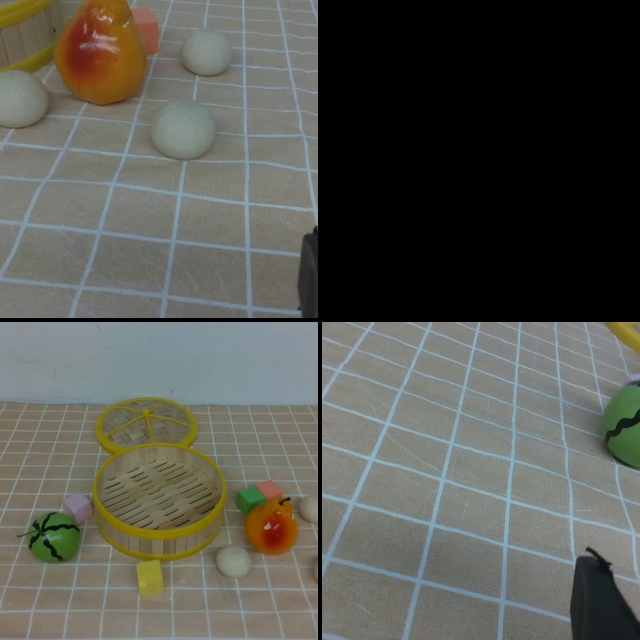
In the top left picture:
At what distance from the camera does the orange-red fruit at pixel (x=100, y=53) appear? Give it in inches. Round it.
13 inches.
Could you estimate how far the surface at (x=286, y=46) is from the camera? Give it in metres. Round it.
0.46 metres.
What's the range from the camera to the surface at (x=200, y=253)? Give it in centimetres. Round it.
25 centimetres.
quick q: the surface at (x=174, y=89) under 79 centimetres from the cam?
Yes.
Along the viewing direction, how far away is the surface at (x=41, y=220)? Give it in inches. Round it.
11 inches.
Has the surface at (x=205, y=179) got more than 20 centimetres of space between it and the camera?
Yes.
